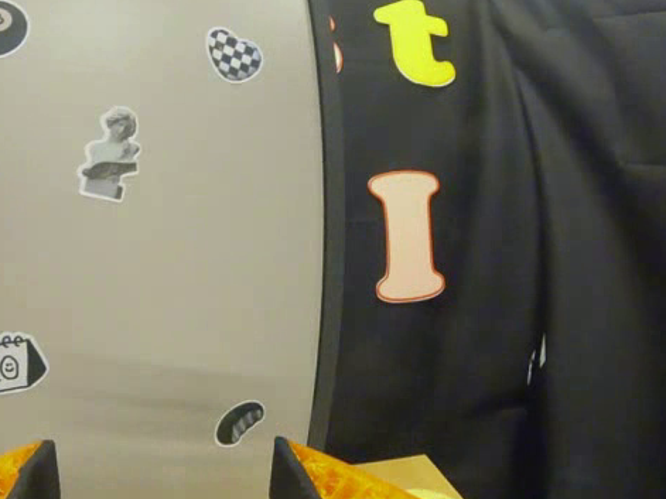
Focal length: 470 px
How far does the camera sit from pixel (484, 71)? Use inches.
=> 16.0 inches
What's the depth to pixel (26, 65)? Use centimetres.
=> 8.0 centimetres
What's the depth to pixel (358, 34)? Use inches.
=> 14.7 inches
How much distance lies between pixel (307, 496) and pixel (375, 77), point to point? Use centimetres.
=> 36.8 centimetres
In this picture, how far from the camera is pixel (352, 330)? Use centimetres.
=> 37.1 centimetres
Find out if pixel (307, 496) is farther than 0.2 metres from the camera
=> no
